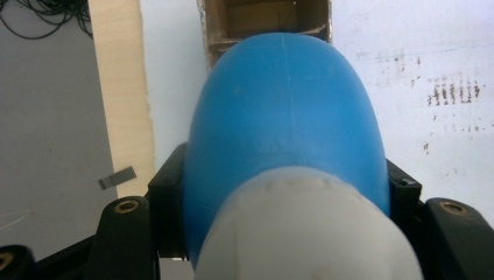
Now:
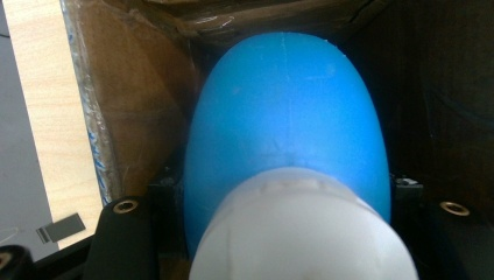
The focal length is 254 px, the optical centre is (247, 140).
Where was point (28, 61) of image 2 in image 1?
[106, 66]
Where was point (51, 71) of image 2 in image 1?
[122, 73]
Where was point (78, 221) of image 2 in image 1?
[132, 171]
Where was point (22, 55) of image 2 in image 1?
[103, 62]
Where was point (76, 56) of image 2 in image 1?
[205, 72]
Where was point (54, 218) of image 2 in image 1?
[115, 169]
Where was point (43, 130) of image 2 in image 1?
[113, 110]
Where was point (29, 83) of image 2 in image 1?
[106, 80]
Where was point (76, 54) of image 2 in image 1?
[205, 72]
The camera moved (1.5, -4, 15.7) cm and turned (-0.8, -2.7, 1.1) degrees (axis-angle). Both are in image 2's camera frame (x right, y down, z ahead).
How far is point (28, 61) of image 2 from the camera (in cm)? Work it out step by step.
Match in image 1: (106, 66)
Lens distortion: small
Corrected for the turn = (106, 66) rotated by (0.8, 2.7, -1.1) degrees = (119, 67)
Parallax in x = 119 − 28 = 91 px
Pixels from centre = 119 − 247 = -128 px
Depth = (focal length × move right − pixels from centre × move ahead) / parallax = (254 × 1.5 − (-128) × 15.7) / 91 = (381 − (-2009.6)) / 91 = 2390.6 / 91 = 26.3 cm
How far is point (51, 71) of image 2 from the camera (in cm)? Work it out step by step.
Match in image 1: (122, 73)
Lens distortion: small
Corrected for the turn = (122, 73) rotated by (0.8, 2.7, -1.1) degrees = (135, 73)
Parallax in x = 135 − 51 = 84 px
Pixels from centre = 135 − 247 = -112 px
Depth = (focal length × move right − pixels from centre × move ahead) / parallax = (254 × 1.5 − (-112) × 15.7) / 84 = (381 − (-1758.4)) / 84 = 2139.4 / 84 = 25.5 cm
